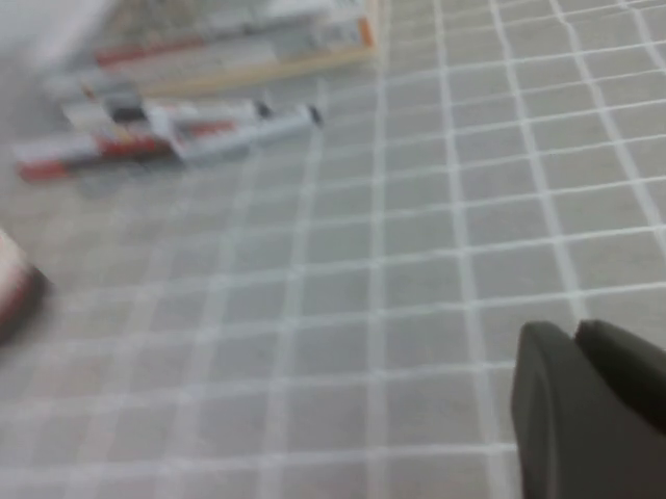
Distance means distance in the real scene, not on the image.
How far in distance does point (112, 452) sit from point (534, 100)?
0.294 meters

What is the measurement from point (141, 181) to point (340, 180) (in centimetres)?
14.9

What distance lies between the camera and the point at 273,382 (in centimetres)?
26.9

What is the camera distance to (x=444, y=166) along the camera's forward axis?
1.136 ft

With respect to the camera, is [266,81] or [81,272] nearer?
[81,272]

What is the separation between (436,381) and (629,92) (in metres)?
0.217

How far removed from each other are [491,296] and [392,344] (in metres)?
0.048

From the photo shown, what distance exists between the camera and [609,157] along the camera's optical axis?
318 millimetres

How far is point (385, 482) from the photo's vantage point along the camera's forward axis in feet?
0.734

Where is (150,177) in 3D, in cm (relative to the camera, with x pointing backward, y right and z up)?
(-42.7, -11.8, 5.4)

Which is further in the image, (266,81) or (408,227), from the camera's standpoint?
(266,81)

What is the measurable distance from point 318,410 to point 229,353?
5.6 cm

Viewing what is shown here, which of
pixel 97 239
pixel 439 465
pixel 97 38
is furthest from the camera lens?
pixel 97 38

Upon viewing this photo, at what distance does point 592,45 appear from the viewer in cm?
40.1

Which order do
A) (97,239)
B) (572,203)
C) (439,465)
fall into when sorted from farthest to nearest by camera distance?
(97,239) → (572,203) → (439,465)

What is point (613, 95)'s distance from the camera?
1.167 feet

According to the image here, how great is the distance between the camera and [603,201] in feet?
0.971

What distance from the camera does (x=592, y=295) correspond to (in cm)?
25.8

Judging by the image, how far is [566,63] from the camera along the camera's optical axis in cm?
39.2

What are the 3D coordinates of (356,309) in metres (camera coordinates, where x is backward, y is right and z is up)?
(-0.286, 0.015, -0.024)

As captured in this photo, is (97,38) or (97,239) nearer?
(97,239)

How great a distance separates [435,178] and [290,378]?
14.1 centimetres

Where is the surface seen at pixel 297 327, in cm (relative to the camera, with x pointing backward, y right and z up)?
(-28.8, -1.3, -3.3)
